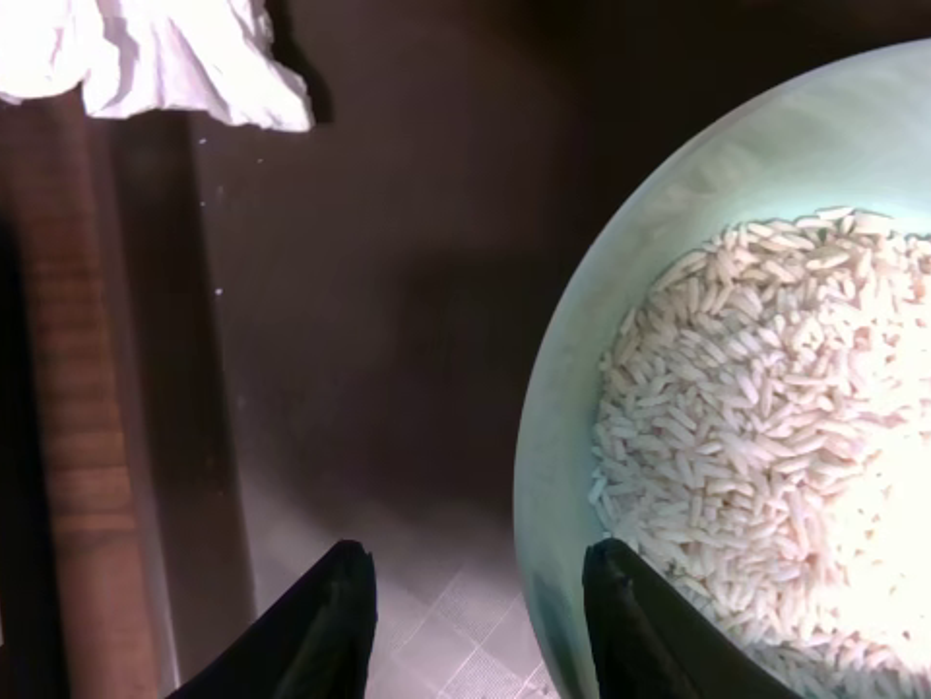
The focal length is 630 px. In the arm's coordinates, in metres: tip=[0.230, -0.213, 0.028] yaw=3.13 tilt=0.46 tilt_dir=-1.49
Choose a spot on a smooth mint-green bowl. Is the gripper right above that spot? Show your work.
Smooth mint-green bowl: pixel (930, 133)
Where the gripper would land: (475, 512)
Offset right in the image ≈ 0.073 m
Offset up in the image ≈ 0.070 m
Image right, in the arm's axes = (cos(yaw), sin(yaw)) = (cos(3.13), sin(3.13)) = (-1.000, 0.012)
Image up, in the arm's axes = (-sin(yaw), cos(yaw)) = (-0.012, -1.000)
Move = offset right × image right + offset up × image up = 0.073 × (-1.000, 0.012) + 0.070 × (-0.012, -1.000) = (-0.074, -0.069) m
Target = tip + move = (0.230, -0.213) + (-0.074, -0.069) = (0.156, -0.282) m
Distance to move = √((-0.074)² + (-0.069)²) = 0.101 m
Lined up (within 0.02 m)? 0.101 ≥ 0.02, so no
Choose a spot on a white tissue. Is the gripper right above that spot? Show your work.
White tissue: pixel (160, 55)
Where the gripper would land: (475, 512)
Offset right in the image ≈ -0.061 m
Offset up in the image ≈ 0.089 m
Image right, in the arm's axes = (cos(yaw), sin(yaw)) = (cos(3.13), sin(3.13)) = (-1.000, 0.012)
Image up, in the arm's axes = (-sin(yaw), cos(yaw)) = (-0.012, -1.000)
Move = offset right × image right + offset up × image up = -0.061 × (-1.000, 0.012) + 0.089 × (-0.012, -1.000) = (0.060, -0.090) m
Target = tip + move = (0.230, -0.213) + (0.060, -0.090) = (0.290, -0.303) m
Distance to move = √(0.060² + (-0.090)²) = 0.108 m
Lined up (within 0.02 m)? 0.108 ≥ 0.02, so no
